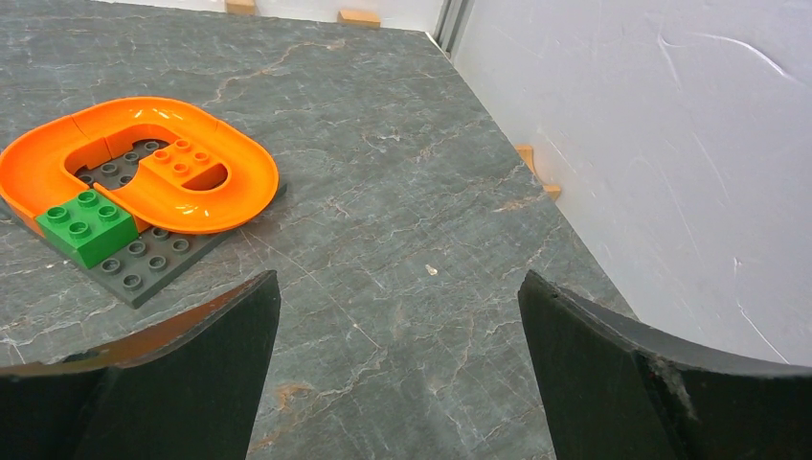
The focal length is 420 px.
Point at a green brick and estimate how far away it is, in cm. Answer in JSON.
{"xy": [88, 227], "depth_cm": 21.5}
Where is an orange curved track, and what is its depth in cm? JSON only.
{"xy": [204, 184], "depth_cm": 26.7}
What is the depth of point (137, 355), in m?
0.07
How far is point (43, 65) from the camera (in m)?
0.33
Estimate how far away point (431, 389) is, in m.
0.24
